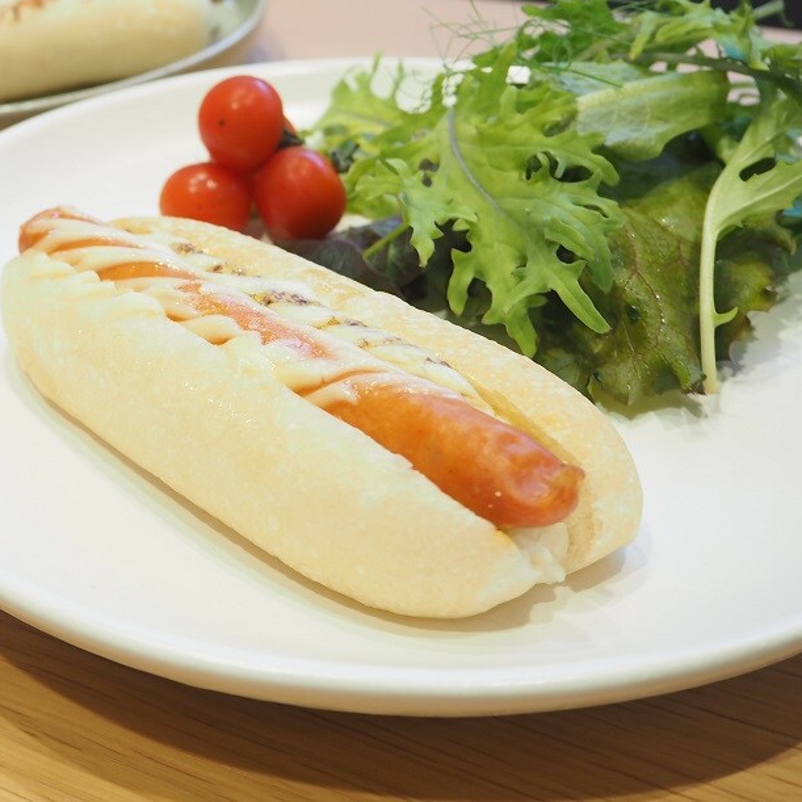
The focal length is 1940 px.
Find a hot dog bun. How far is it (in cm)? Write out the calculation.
Pixel: (297, 437)
Endpoints: (3, 285), (609, 551)
Apparent size = √((609 − 3)² + (551 − 285)²) = 662 px
True size ≈ 13.8 cm
Distance from the camera = focal length × true size ÷ apparent size = 1940 × 13.8 ÷ 662 = 40.4 cm
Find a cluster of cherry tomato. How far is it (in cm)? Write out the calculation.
Pixel: (255, 168)
Endpoints: (200, 126), (332, 227)
Apparent size = √((332 − 200)² + (227 − 126)²) = 166 px
True size ≈ 4.5 cm
Distance from the camera = focal length × true size ÷ apparent size = 1940 × 4.5 ÷ 166 = 52.6 cm
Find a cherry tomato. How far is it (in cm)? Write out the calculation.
Pixel: (208, 196)
Endpoints: (163, 188), (252, 204)
Apparent size = √((252 − 163)² + (204 − 188)²) = 90 px
True size ≈ 2.4 cm
Distance from the camera = focal length × true size ÷ apparent size = 1940 × 2.4 ÷ 90 = 51.7 cm
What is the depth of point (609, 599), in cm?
38.8
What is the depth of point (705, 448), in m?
0.427
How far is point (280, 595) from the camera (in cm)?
39.2
